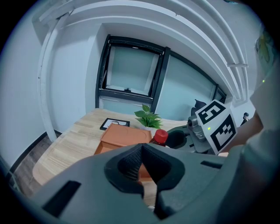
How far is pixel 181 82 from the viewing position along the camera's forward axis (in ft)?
3.495

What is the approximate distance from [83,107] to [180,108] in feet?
5.366

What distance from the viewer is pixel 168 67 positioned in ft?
3.100

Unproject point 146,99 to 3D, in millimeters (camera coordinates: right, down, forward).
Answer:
(89, -201, 1051)

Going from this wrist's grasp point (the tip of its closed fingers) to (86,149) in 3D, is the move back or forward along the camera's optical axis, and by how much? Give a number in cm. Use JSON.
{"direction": "forward", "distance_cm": 13.2}

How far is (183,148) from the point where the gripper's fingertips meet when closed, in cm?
8.0

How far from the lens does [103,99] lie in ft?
3.344

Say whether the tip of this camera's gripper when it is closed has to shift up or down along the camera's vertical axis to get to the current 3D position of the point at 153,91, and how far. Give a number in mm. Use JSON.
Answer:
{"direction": "up", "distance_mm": 382}

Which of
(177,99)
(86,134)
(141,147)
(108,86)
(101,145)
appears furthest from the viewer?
(177,99)

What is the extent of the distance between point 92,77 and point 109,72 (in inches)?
14.86

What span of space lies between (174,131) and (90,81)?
99.7cm

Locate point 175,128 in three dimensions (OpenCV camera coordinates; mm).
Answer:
(103, 51, 183)

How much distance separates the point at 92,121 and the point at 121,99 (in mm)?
649

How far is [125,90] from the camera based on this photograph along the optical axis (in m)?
1.143

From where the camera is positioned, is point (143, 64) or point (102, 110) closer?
point (102, 110)

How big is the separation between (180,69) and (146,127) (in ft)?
4.118

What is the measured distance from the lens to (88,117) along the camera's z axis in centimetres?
48.1

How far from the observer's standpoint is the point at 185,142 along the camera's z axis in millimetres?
121

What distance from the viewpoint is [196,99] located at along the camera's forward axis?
124.1 cm

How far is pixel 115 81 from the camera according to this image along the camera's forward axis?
107.2cm

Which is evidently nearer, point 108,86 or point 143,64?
point 143,64

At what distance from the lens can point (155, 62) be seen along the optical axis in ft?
3.148

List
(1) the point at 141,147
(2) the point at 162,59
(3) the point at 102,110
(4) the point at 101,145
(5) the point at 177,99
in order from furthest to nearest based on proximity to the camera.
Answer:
(5) the point at 177,99, (2) the point at 162,59, (3) the point at 102,110, (4) the point at 101,145, (1) the point at 141,147

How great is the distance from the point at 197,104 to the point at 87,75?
5.594 ft

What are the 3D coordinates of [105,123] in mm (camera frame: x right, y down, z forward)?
(-268, 89, 466)

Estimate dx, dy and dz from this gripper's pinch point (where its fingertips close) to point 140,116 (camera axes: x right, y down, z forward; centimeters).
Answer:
(-1.2, -2.8, 28.9)

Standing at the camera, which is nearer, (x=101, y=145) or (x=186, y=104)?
(x=101, y=145)
